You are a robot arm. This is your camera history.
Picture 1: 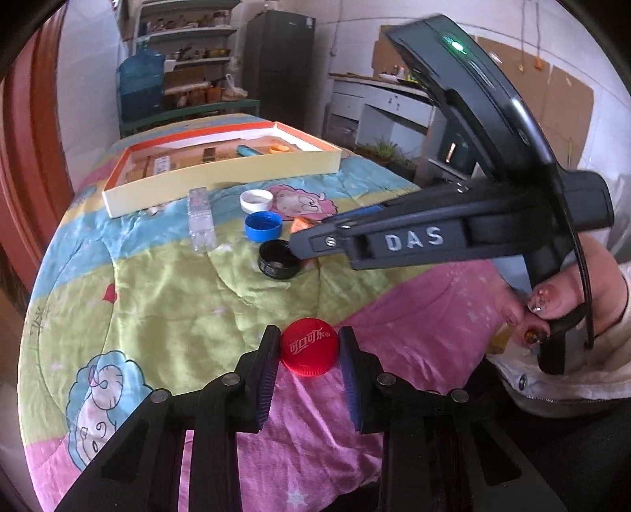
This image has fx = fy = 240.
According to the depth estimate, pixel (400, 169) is 1286 millimeters from the camera.
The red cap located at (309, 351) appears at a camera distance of 110 millimeters.
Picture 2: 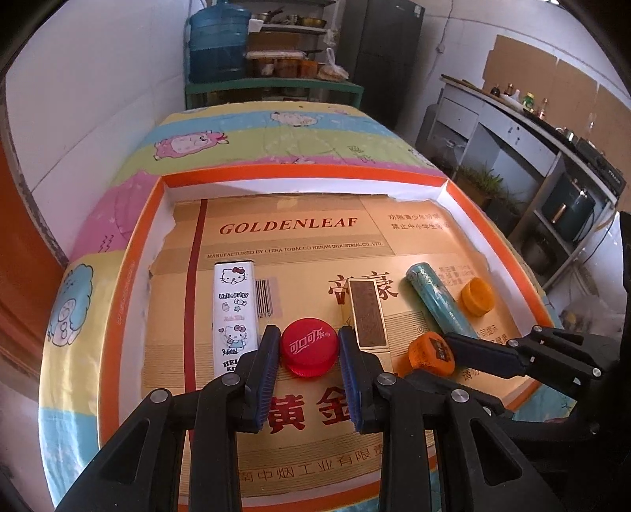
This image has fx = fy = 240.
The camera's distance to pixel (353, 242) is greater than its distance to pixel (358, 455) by 93 millimeters.
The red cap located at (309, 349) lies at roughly 113 millimeters from the camera.
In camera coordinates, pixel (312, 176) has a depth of 208 millimeters.
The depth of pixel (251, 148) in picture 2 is 287 millimeters.
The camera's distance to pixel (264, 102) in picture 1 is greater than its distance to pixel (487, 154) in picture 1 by 1851 millimeters.
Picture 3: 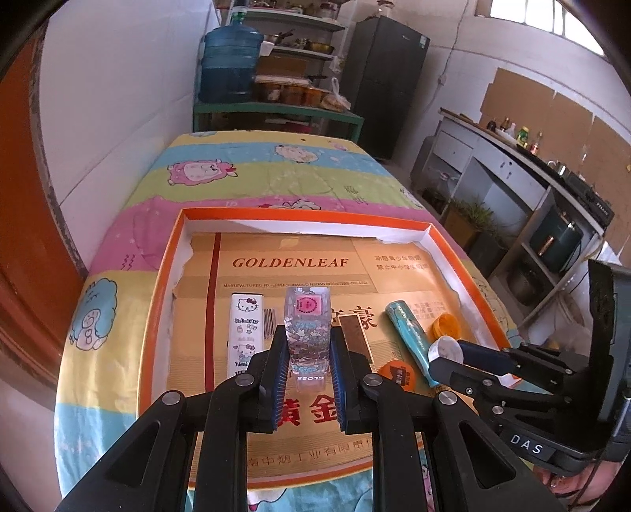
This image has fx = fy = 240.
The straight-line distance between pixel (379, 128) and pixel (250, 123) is 1209 millimeters.
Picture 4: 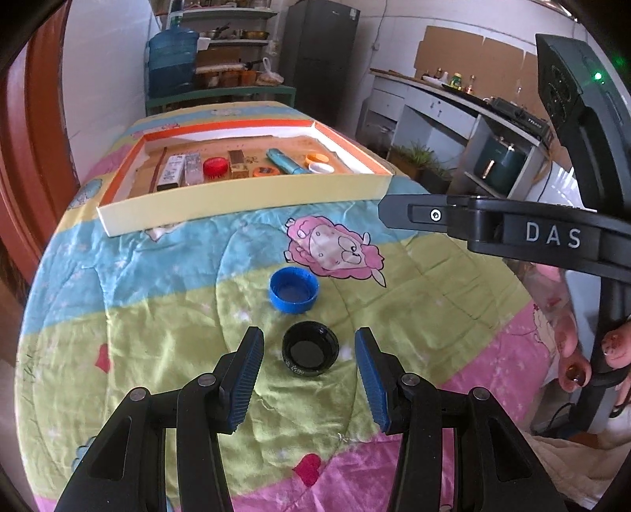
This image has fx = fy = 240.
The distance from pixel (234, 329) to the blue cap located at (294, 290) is 47 millimeters.
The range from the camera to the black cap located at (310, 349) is 128 millimeters.
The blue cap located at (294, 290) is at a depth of 158 millimeters.
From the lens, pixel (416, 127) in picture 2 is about 1853 millimeters away.
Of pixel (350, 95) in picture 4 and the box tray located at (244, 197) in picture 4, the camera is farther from pixel (350, 95) in picture 4.
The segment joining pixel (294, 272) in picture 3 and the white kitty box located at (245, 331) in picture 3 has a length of 82 millimeters.
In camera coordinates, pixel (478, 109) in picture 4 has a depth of 748 millimeters.
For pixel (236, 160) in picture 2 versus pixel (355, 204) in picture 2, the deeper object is pixel (236, 160) in picture 2.
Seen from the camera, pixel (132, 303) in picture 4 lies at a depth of 129 millimeters.
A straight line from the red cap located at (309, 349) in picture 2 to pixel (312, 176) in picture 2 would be 155 millimeters long.
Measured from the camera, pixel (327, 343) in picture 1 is 114 millimeters away.
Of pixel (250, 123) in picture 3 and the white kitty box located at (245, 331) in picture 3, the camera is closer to the white kitty box located at (245, 331) in picture 3.
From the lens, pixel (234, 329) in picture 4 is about 134 millimeters away.
